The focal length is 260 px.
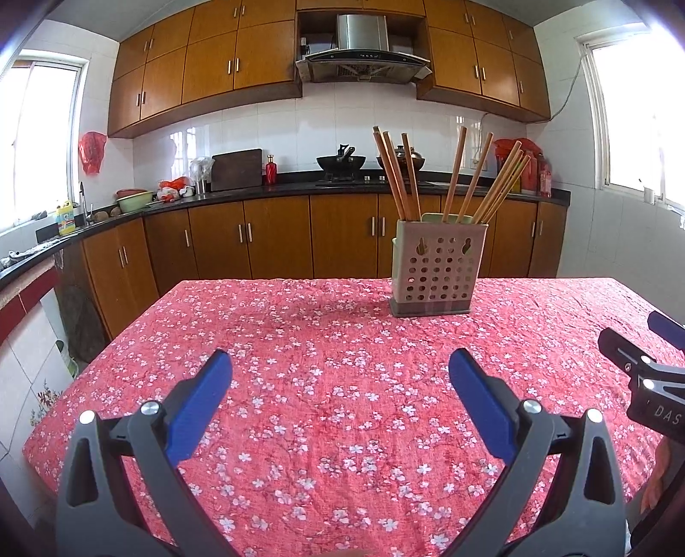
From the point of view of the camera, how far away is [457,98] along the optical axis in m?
1.49

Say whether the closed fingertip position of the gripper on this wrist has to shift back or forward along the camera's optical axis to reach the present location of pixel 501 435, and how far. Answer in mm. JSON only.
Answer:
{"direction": "back", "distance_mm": 70}

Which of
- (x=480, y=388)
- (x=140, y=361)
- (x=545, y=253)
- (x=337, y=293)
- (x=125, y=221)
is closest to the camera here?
(x=480, y=388)

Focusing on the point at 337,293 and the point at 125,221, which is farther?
the point at 125,221

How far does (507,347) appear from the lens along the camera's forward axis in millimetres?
297

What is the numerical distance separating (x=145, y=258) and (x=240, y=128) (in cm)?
121.6

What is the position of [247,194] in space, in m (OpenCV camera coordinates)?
(-0.543, -0.490, 1.389)

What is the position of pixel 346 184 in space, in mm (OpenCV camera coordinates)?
(31, -559, 1471)

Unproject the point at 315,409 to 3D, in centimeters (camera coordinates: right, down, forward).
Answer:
(-2.5, 12.3, 22.9)

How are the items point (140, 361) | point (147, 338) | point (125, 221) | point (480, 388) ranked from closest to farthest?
point (480, 388) < point (140, 361) < point (147, 338) < point (125, 221)

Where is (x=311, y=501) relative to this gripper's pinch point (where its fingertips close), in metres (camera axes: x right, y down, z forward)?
(-0.022, 0.126, 0.010)

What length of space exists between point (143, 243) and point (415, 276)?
180.5cm

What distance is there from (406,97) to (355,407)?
217.7 centimetres

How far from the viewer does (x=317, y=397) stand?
0.24m

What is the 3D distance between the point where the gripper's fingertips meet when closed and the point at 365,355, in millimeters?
187

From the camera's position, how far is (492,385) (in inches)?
3.02

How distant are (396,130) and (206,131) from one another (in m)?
1.53

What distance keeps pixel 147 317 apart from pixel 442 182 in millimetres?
2114

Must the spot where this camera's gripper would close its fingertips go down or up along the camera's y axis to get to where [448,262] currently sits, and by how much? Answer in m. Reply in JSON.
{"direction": "up", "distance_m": 0.060}

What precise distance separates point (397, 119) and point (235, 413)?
2123mm

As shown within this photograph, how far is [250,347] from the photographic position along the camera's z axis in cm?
32.0

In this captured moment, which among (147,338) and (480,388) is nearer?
(480,388)

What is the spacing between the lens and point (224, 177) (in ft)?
5.85

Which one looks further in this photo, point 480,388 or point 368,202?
point 368,202

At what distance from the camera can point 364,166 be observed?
1.88 metres

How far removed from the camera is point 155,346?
0.988 ft

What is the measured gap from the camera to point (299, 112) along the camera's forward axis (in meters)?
1.70
